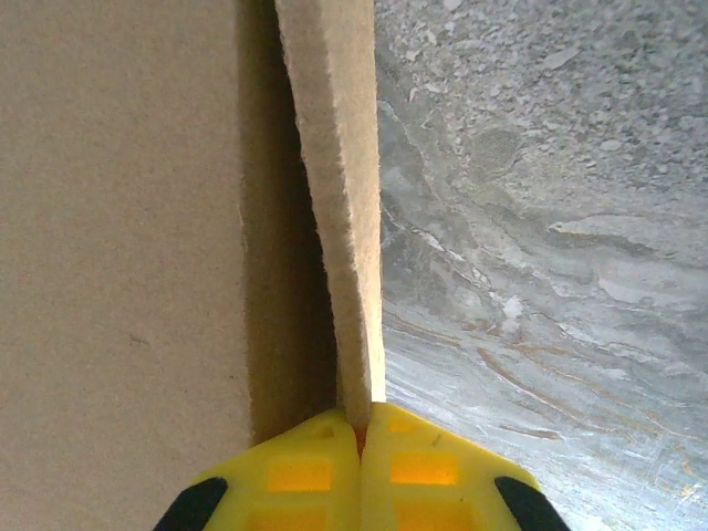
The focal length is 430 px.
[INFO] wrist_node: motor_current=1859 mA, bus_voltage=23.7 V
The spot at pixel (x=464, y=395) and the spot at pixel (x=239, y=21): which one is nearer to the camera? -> spot at pixel (x=239, y=21)
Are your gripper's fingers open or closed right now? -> My gripper's fingers are closed, with their tips together at the edge of the cardboard.
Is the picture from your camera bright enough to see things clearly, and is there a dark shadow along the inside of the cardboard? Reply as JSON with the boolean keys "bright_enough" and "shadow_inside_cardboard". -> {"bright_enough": true, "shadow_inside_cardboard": true}
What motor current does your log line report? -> The log line reports a motor current of 1859 mA.
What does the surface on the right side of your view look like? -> Grey, marble-like stone pattern
